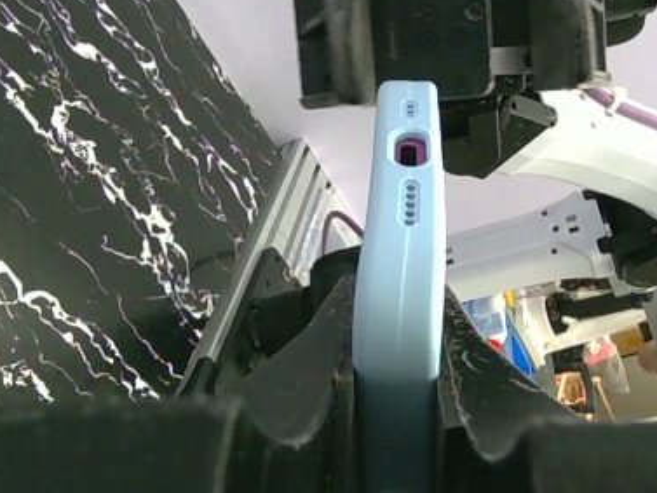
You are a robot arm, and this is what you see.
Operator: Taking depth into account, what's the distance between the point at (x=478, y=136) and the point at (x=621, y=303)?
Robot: Roughly 122.5 centimeters in a straight line.
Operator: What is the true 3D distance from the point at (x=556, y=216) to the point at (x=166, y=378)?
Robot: About 33.1 centimeters apart.
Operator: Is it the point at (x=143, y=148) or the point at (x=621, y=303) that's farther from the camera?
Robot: That would be the point at (x=621, y=303).
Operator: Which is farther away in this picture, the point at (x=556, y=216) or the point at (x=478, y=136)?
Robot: I'd go with the point at (x=556, y=216).
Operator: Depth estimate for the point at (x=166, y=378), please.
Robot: The depth is 55.4 centimeters.
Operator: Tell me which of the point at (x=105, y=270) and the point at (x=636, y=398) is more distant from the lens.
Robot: The point at (x=636, y=398) is the more distant one.
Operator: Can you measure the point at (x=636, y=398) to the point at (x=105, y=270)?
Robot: 406.2 centimeters or so.
